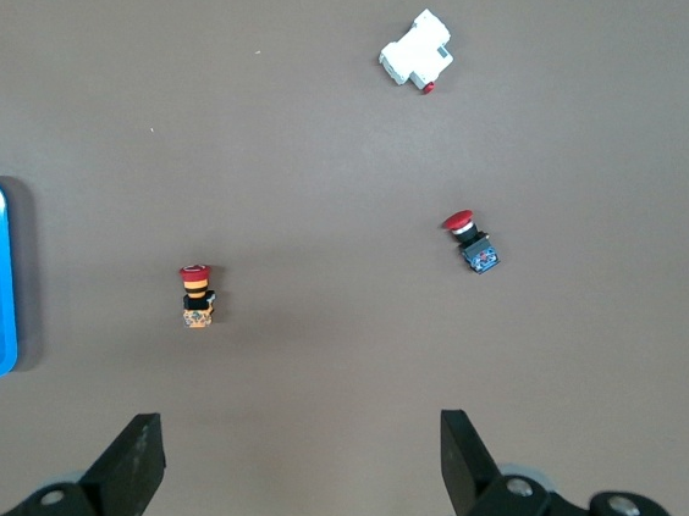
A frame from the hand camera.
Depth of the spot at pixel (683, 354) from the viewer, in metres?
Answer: 0.662 m
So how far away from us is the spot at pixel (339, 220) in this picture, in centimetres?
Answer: 62.0 cm
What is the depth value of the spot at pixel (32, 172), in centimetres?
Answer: 59.8 cm
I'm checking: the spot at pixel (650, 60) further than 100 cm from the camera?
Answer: No
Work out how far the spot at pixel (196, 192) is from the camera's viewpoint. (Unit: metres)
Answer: 0.609 m
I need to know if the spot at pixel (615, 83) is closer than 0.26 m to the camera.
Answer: No
